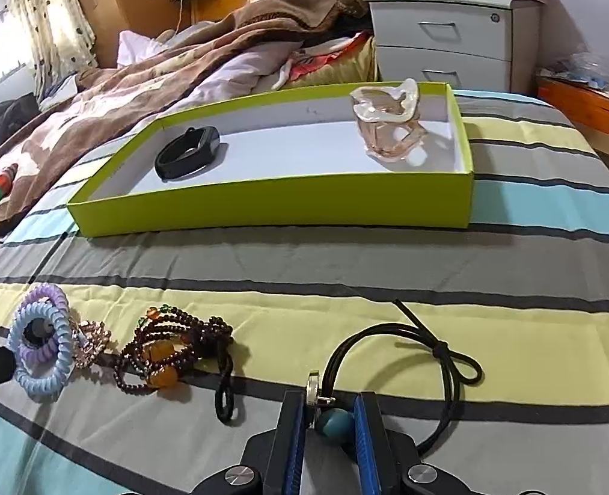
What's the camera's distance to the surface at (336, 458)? 110 mm
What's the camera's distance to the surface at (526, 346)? 124 mm
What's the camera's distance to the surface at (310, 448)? 115 mm
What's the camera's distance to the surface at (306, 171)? 250 mm
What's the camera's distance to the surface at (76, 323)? 185 mm
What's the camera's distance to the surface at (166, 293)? 191 mm
